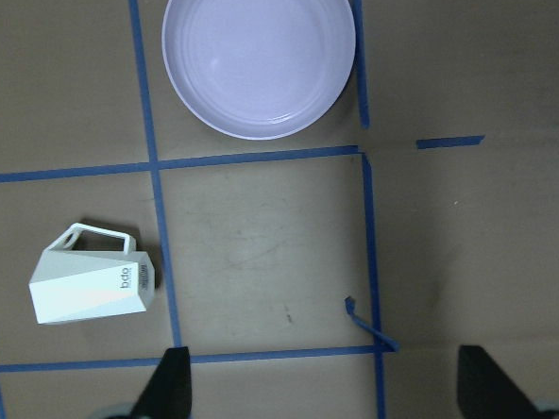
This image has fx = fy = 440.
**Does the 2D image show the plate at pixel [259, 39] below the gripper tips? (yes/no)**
No.

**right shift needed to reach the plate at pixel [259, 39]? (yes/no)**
No

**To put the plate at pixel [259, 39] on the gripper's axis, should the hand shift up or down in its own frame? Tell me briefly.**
Go up.

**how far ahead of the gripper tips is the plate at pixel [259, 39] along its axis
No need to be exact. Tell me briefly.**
About 326 mm, forward only.

